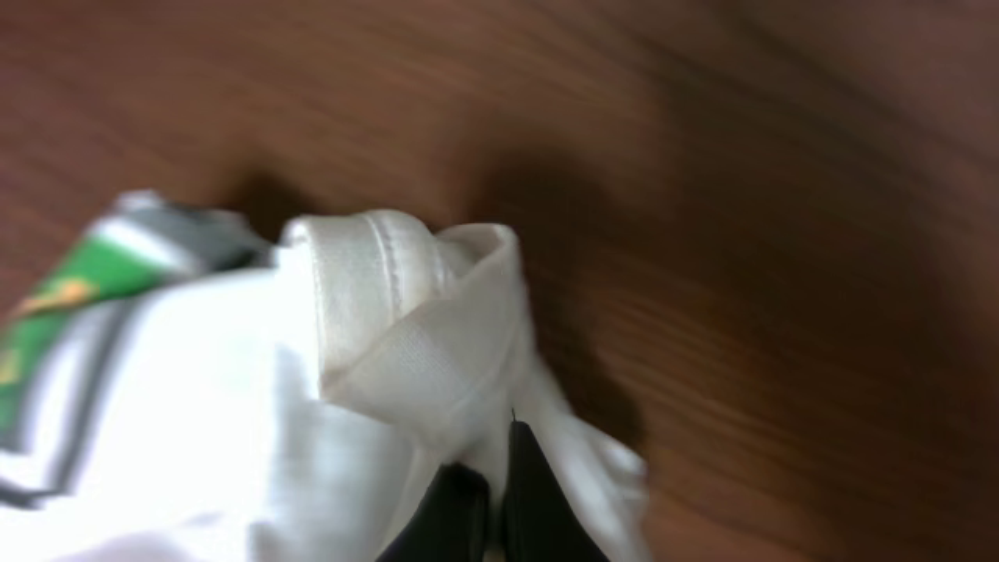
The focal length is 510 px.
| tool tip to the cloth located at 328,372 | 1.7 inches |
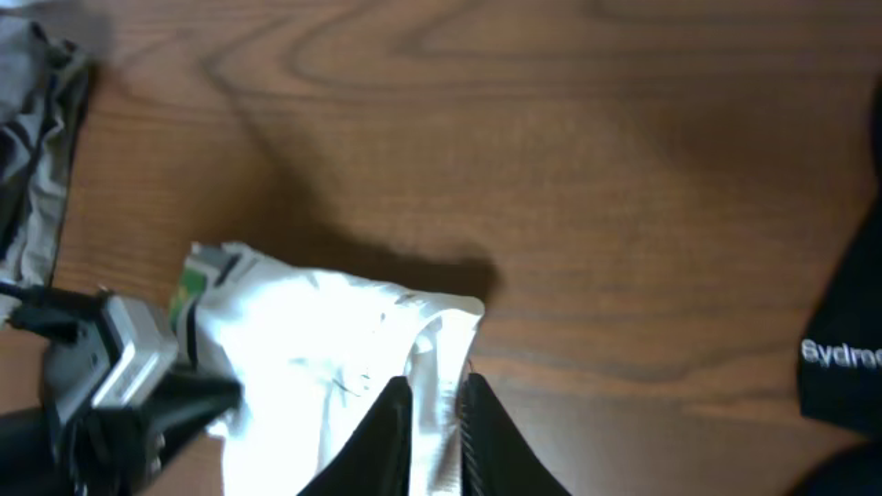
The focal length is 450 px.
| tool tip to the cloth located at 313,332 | 8.2 inches |
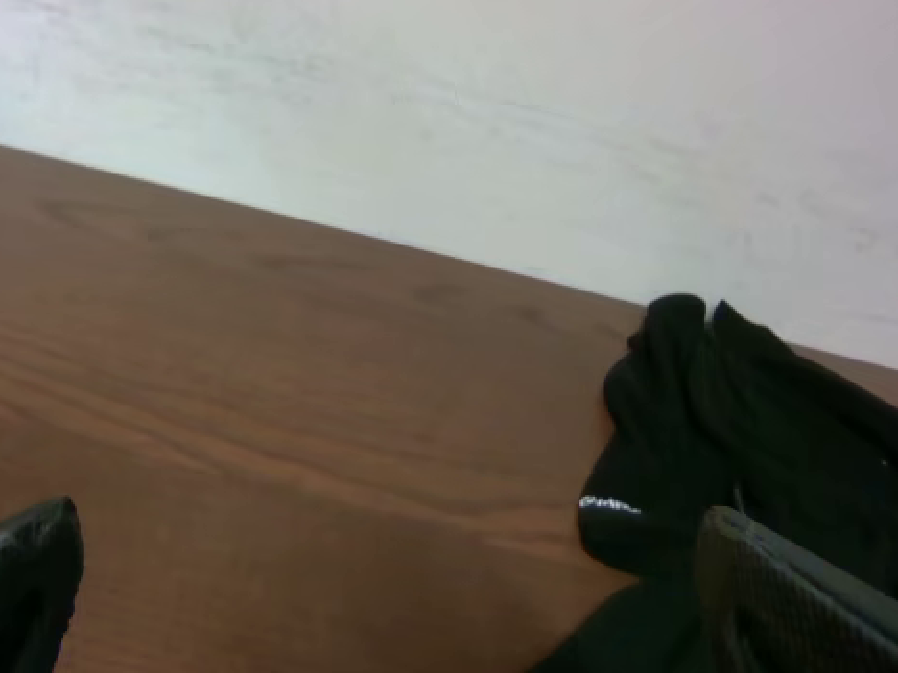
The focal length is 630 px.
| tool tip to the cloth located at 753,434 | 16.8 inches |
